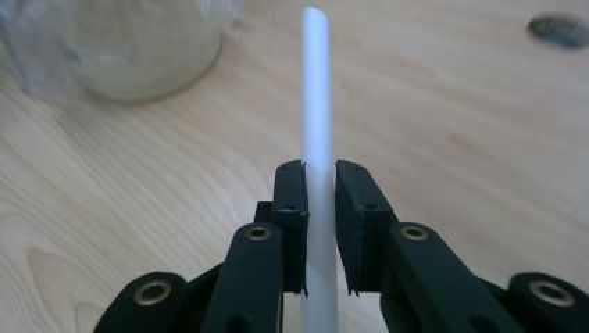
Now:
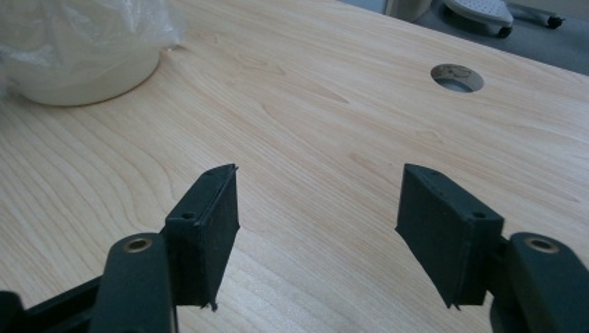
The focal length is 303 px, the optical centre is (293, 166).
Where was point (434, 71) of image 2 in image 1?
[530, 25]
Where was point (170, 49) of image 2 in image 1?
[228, 26]
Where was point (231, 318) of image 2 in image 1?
[359, 321]
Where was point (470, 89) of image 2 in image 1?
[580, 44]
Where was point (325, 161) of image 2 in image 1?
[424, 146]
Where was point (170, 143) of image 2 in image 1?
[254, 135]
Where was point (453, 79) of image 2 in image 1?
[556, 34]
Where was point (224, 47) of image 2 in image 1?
[284, 19]
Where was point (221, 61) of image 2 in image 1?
[285, 36]
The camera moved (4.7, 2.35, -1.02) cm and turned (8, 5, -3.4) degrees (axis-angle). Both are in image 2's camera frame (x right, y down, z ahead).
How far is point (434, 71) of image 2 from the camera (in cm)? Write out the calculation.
Match in image 1: (530, 25)
Lens distortion: small
Without the rotation = (530, 25) rotated by (-8, -5, 3.4) degrees = (486, 92)
Disparity in x = 486 − 434 = 52 px
Pixels from centre = 486 − 293 = 193 px
Depth = (focal length × move right − pixels from centre × move ahead) ÷ disparity = (303 × 4.7 − 193 × (-1.02)) ÷ 52 = (1424.1 − (-196.86)) ÷ 52 = 1620.96 ÷ 52 = 31.2 cm
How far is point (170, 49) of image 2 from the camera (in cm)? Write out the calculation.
Match in image 1: (228, 26)
Lens distortion: small
Without the rotation = (228, 26) rotated by (-8, -5, 3.4) degrees = (211, 68)
Disparity in x = 211 − 170 = 41 px
Pixels from centre = 211 − 293 = -82 px
Depth = (focal length × move right − pixels from centre × move ahead) ÷ disparity = (303 × 4.7 − (-82) × (-1.02)) ÷ 41 = (1424.1 − 83.64) ÷ 41 = 1340.46 ÷ 41 = 32.7 cm
